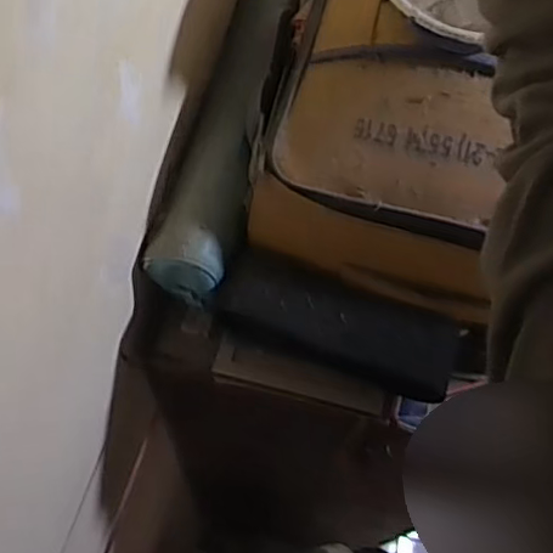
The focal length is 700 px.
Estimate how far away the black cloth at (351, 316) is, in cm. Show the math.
Edges: (221, 281), (453, 369)
True size: about 26.7 cm
Size in pixels = sqrt((453 - 221)^2 + (369 - 281)^2) = 248 px
Distance from the camera = focal length * true size / size in pixels = 700 * 26.7 / 248 = 75.4 cm
